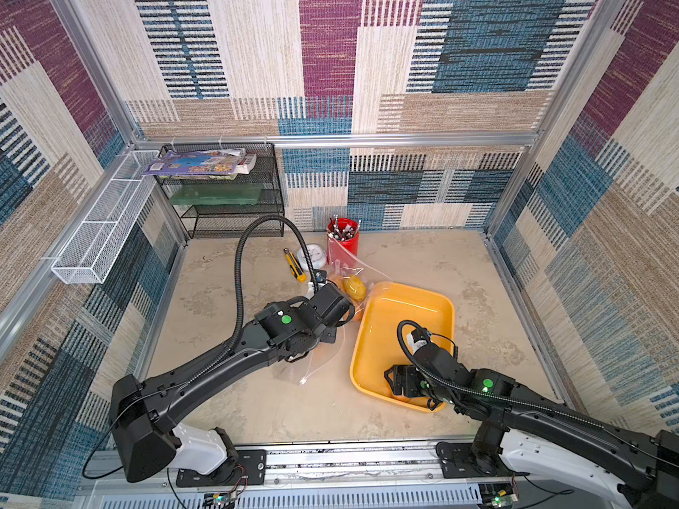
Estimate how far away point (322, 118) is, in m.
0.922
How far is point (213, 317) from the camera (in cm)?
101.1
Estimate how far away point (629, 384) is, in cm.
71.1
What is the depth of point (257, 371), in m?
0.488
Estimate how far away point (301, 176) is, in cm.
108.2
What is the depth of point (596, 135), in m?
0.777
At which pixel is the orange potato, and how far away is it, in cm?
(336, 278), 98.4 cm
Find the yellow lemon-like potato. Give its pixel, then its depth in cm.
(354, 287), 95.6 cm
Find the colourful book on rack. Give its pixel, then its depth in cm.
(215, 163), 83.1 cm
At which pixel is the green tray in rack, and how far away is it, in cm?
(219, 194), 99.9 cm
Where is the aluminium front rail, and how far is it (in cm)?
(310, 475), 74.4 cm
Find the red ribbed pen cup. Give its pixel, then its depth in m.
(343, 233), 1.015 m
